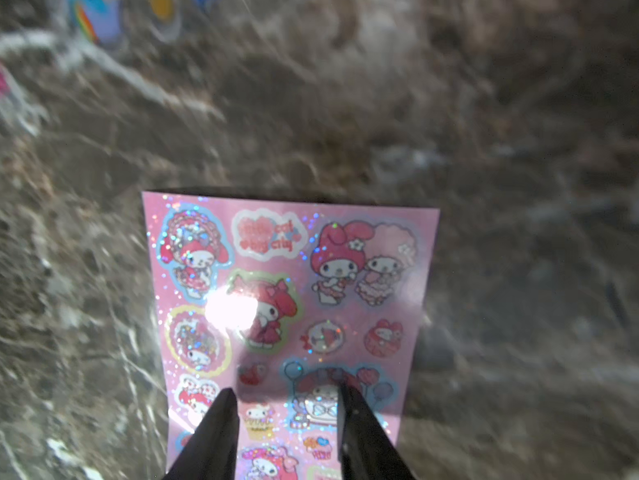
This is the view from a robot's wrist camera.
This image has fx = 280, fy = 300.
the pink sheet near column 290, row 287 vertical alignment error from the gripper axis, hand camera: Up: 3.5 centimeters
end effector to the pink sheet axial: 1.0 centimeters
left/right shift for the pink sheet: Right: 0.1 centimeters
